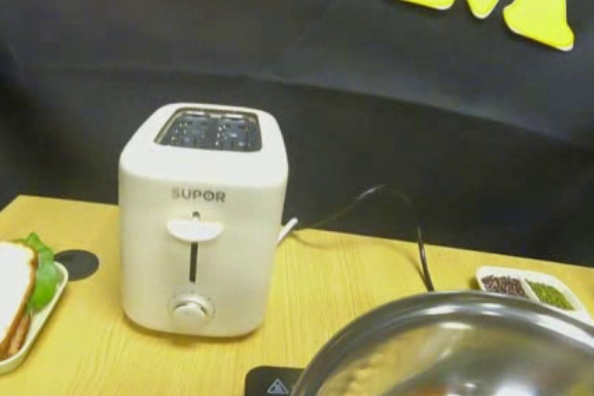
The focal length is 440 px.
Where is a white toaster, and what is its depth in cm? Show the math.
Pixel: (204, 157)
Opposite edges: (120, 212), (280, 226)
Span in the image = √((280 − 120)² + (226 − 212)²) = 161 px
Real span ≈ 10.7 cm
Distance = focal length × real span / span in the image = 440 × 10.7 / 161 = 29.2 cm
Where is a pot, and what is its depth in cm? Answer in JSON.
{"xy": [481, 351], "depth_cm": 21.4}
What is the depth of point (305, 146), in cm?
55.9
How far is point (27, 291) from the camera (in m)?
0.314
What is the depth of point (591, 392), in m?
0.192
